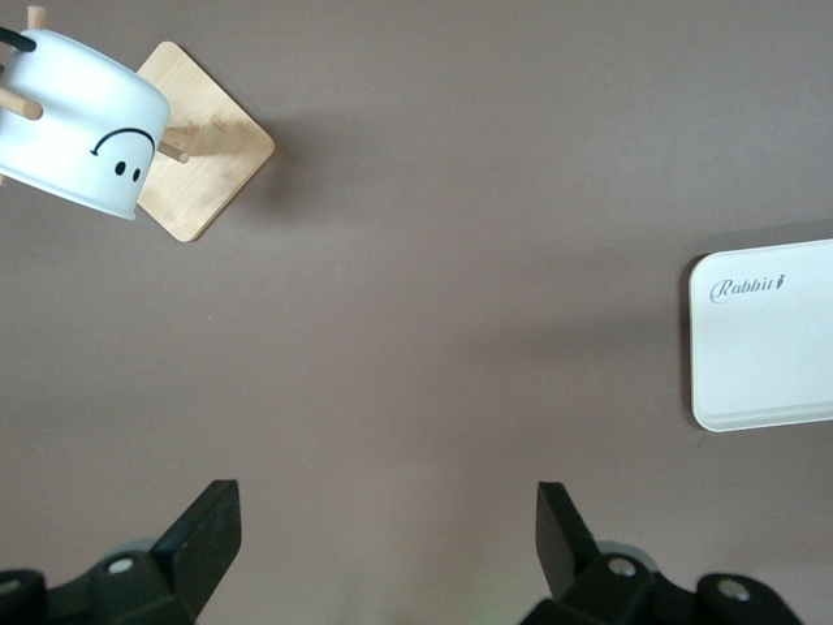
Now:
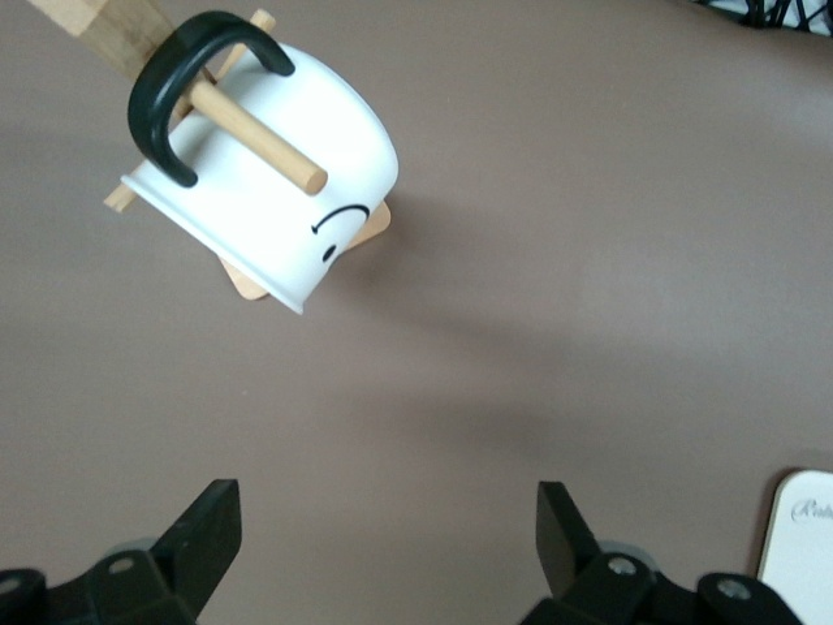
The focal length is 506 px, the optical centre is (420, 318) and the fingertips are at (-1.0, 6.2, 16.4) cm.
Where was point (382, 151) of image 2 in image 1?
[124, 84]
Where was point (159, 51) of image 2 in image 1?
out of view
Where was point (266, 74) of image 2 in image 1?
[22, 53]
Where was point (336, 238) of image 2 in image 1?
[123, 156]
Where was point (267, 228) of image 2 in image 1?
[55, 159]
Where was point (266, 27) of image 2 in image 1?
[36, 18]
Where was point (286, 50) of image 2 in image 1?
[29, 30]
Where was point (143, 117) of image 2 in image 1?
out of view
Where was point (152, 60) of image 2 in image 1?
out of view
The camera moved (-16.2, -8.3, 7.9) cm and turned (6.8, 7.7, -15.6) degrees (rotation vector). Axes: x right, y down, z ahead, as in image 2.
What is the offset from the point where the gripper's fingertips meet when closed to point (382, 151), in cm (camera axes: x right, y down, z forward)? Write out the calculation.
Same point in image 1: (124, 84)
Lens distortion: small
Without the rotation = (124, 84) rotated by (-6.8, -7.7, 15.6) degrees = (117, 57)
Disparity in x = 117 - 382 = -265 px
Pixels from centre = 117 - 420 = -303 px
Depth = (focal length · move right - pixels from centre · move ahead) / disparity = (506 · (-16.2) - (-303) · 7.9) / (-265) = (-8197.2 - (-2393.7)) / (-265) = -5803.5 / (-265) = 21.9 cm
Right of the camera = (x - centre x) · depth / focal length = (382 - 420) · 21.9 / 506 = -1.6 cm
Down from the camera = (y - centre y) · depth / focal length = (151 - 318) · 21.9 / 506 = -7.2 cm
From the fingertips = (right, down, depth) - fingertips = (-1.6, -7.2, 21.9) - (-1.0, 6.2, 16.4) = (-0.6, -13.4, 5.5) cm
Is that point where the fingertips would close? no
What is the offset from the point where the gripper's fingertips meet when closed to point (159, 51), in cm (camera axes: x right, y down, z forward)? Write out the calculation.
Same point in image 1: out of view, so can't triangulate
Estimated depth ≈ 16.3 cm
Right of the camera = (x - centre x) · depth / focal length = (159 - 420) · 16.3 / 506 = -8.4 cm
Down from the camera = (y - centre y) · depth / focal length = (51 - 318) · 16.3 / 506 = -8.6 cm
From the fingertips = (right, down, depth) - fingertips = (-8.4, -8.6, 16.3) - (-1.0, 6.2, 16.4) = (-7.4, -14.8, -0.1) cm
Is that point where the fingertips would close? no
